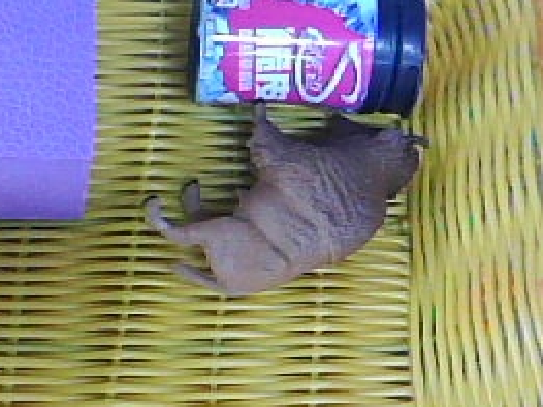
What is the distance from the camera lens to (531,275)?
325 mm

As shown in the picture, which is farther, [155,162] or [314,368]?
[155,162]

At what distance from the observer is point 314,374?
0.346 metres

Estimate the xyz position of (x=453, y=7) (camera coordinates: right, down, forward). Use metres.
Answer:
(0.065, -0.071, 0.386)

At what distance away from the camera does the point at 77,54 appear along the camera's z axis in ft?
1.039

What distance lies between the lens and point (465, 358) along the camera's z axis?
0.335 meters

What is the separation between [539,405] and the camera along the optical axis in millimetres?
310

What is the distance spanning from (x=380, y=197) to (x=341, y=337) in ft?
0.164

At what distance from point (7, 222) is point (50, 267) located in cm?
2.3

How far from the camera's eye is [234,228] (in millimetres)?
342

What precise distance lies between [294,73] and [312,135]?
2.6cm

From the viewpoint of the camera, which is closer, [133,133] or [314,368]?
[314,368]

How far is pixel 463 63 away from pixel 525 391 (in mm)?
124

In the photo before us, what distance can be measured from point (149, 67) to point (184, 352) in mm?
111

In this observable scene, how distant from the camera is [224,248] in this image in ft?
1.119

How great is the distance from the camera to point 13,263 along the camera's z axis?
0.346 m

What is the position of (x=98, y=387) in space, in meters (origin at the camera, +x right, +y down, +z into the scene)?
(-0.058, 0.062, 0.334)

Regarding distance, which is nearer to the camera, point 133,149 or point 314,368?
point 314,368

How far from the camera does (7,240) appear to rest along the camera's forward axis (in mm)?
351

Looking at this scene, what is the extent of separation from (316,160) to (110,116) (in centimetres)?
8.2

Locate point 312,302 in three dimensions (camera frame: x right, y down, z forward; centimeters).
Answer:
(1.4, 3.5, 35.7)
